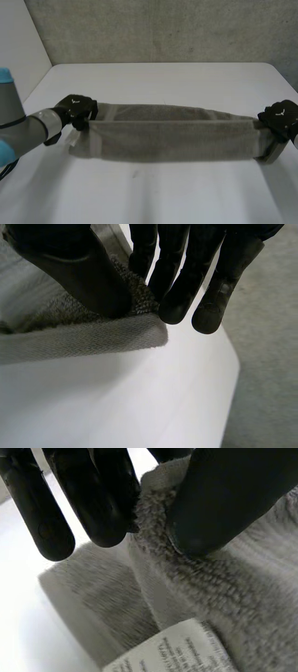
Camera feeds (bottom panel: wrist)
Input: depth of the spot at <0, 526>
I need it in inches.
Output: 19.1
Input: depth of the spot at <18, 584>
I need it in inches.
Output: 13.2
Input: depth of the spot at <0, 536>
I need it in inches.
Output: 17.9
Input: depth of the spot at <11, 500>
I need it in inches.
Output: 22.4
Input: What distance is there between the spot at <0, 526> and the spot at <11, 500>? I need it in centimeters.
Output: 10.3
